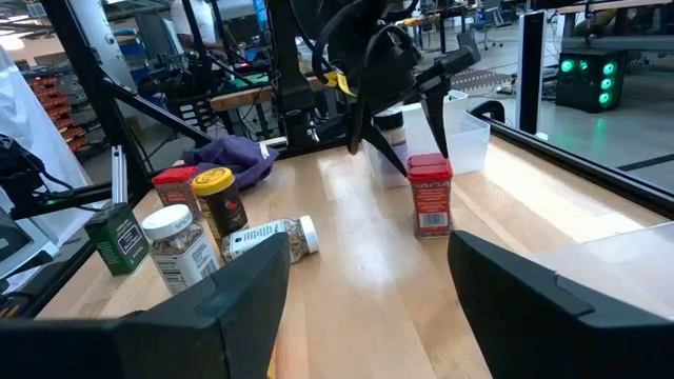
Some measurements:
how far away is the red-capped container at [429, 168] from the camera in this shot
(Unit: centimetres) Answer: 38 centimetres
To center the jar at [181, 248] on the gripper's axis, what sideways and vertical motion is required? (Unit: centimetres) Answer: left: 17 centimetres and down: 12 centimetres
Horizontally speaking, is the red-capped container at [429, 168] right of the tool tip? Answer: yes
What forward advance puts the fingertips level with the jar at [181, 248]? (Unit: centimetres) Answer: 20 centimetres
